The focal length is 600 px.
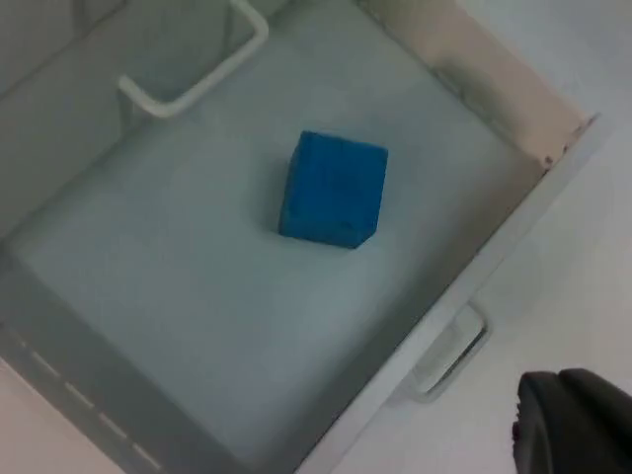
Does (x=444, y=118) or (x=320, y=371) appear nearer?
(x=320, y=371)

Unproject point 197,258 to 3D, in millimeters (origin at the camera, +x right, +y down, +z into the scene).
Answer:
(-75, 6, 372)

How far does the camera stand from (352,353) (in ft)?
1.173

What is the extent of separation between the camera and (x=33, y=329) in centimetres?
35.1

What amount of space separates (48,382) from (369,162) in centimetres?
22.1

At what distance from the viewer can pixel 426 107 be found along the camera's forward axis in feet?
1.343

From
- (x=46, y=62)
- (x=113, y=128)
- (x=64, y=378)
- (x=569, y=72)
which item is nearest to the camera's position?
(x=46, y=62)

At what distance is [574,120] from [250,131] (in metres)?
0.200

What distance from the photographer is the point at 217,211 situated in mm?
381

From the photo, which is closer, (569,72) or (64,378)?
(64,378)

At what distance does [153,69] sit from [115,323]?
0.159 m

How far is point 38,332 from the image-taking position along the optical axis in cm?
35.3

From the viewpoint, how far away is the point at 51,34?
206 millimetres

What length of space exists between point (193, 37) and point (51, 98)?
76 millimetres

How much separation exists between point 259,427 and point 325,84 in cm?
22.6

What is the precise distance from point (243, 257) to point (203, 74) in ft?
0.374

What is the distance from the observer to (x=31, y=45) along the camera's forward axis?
202 mm

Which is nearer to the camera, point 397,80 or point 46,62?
point 46,62

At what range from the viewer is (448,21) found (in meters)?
0.384

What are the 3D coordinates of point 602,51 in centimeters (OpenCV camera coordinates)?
(19.8, -13.8, 42.9)

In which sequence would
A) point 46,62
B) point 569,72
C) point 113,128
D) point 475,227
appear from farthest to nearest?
point 569,72 → point 475,227 → point 113,128 → point 46,62

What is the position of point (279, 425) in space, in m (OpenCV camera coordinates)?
(-0.023, 0.101, 0.345)

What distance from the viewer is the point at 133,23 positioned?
0.237 m
